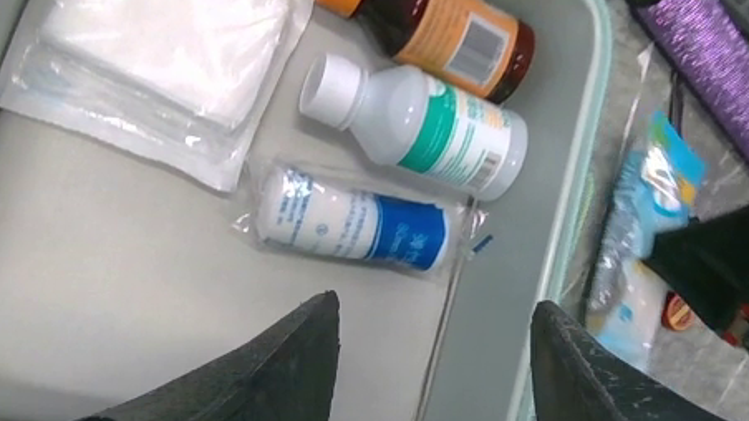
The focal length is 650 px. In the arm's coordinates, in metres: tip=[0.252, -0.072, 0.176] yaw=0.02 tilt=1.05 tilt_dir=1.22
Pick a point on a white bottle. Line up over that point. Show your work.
White bottle: at (413, 121)
Going straight down, the gripper lands at: (254, 291)
Gap right in the image ≈ 0.053 m
Gap up in the image ≈ 0.073 m
Image right, in the arm's axes = (cos(yaw), sin(yaw)) = (cos(0.02), sin(0.02)) = (1.000, 0.020)
Image up, in the arm's axes = (-sin(yaw), cos(yaw)) = (-0.020, 1.000)
Move = gap right × image right + gap up × image up = 0.053 × (1.000, 0.020) + 0.073 × (-0.020, 1.000) = (0.052, 0.074) m
New position = tip + move = (0.252, -0.072) + (0.052, 0.074) = (0.304, 0.002) m
Length of the move = √(0.052² + 0.074²) = 0.090 m
Already lined up (within 0.02 m)? 0.090 ≥ 0.02, so no
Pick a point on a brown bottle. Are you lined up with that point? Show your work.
Brown bottle: at (426, 22)
Going straight down, the gripper lands at: (254, 291)
Gap right in the image ≈ 0.058 m
Gap up in the image ≈ 0.118 m
Image right, in the arm's axes = (cos(yaw), sin(yaw)) = (cos(0.02), sin(0.02)) = (1.000, 0.020)
Image up, in the arm's axes = (-sin(yaw), cos(yaw)) = (-0.020, 1.000)
Move = gap right × image right + gap up × image up = 0.058 × (1.000, 0.020) + 0.118 × (-0.020, 1.000) = (0.056, 0.119) m
New position = tip + move = (0.252, -0.072) + (0.056, 0.119) = (0.308, 0.047) m
Length of the move = √(0.056² + 0.119²) = 0.132 m
Lined up (within 0.02 m)? 0.132 ≥ 0.02, so no
